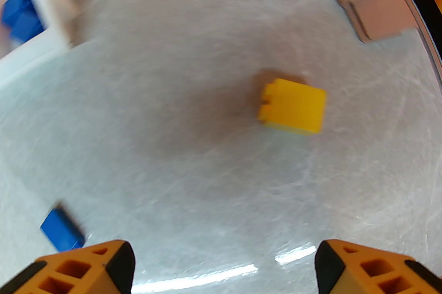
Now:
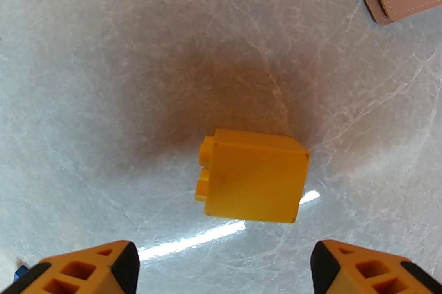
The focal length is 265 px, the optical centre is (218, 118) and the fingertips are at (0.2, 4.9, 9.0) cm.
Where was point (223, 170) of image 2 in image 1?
[281, 93]
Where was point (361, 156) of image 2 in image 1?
[355, 118]
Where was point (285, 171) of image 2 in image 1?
[312, 99]
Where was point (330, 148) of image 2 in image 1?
[335, 109]
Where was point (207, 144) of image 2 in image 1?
[270, 85]
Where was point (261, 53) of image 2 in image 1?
[296, 51]
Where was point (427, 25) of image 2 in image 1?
[396, 46]
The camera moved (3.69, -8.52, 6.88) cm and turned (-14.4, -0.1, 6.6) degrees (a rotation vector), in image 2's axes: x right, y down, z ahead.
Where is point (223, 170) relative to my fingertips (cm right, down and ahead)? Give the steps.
Match in image 1: (281, 93)
Lens distortion: small
Without the rotation = (281, 93) rotated by (14.4, 0.1, -6.6) degrees = (278, 15)
Parallax in y = 15 - 170 = -155 px
Pixels from centre = 15 - 118 = -103 px
Depth = (focal length * move down - pixels from centre * move ahead) / parallax = (265 * (-8.52) - (-103) * 6.88) / (-155) = (-2257.8 - (-708.64)) / (-155) = -1549.16 / (-155) = 10.0 cm
Right of the camera = (x - centre x) * depth / focal length = (223 - 218) * 10.0 / 265 = 0.2 cm
Down from the camera = (y - centre y) * depth / focal length = (170 - 118) * 10.0 / 265 = 2.0 cm
Offset = (right, down, depth) - fingertips = (0.2, 2.0, 10.0) - (0.2, 4.9, 9.0) = (0.0, -2.9, 1.0) cm
Between the fingers? no
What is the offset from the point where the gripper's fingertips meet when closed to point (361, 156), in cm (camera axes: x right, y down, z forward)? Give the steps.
Match in image 1: (355, 118)
Lens distortion: small
Without the rotation = (355, 118) rotated by (14.4, 0.1, -6.6) degrees = (356, 33)
Parallax in y = 33 - 156 = -123 px
Pixels from centre = 33 - 118 = -85 px
Depth = (focal length * move down - pixels from centre * move ahead) / parallax = (265 * (-8.52) - (-85) * 6.88) / (-123) = (-2257.8 - (-584.8)) / (-123) = -1673 / (-123) = 13.6 cm
Right of the camera ~ 8.3 cm
Down from the camera ~ 2.2 cm
Offset = (right, down, depth) - fingertips = (8.3, 2.2, 13.6) - (0.2, 4.9, 9.0) = (8.1, -2.7, 4.6) cm
Between the fingers? no
